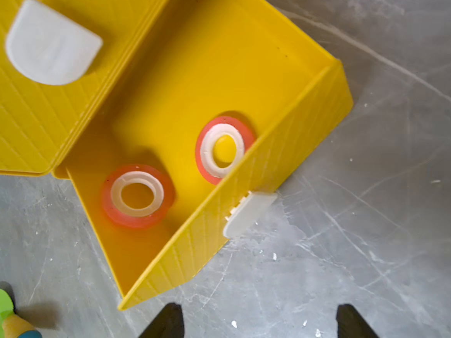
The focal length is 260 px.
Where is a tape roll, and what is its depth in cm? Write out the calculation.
Location: (136, 218)
Opposite edges: (107, 178), (165, 214)
Span in pixels = √((165 - 107)² + (214 - 178)²) = 68 px
Physical span ≈ 5.5 cm
Depth = focal length · physical span / span in pixels = 260 · 5.5 / 68 = 21.0 cm
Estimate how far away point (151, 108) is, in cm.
26.0
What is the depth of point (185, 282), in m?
0.211
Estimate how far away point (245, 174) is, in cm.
13.9
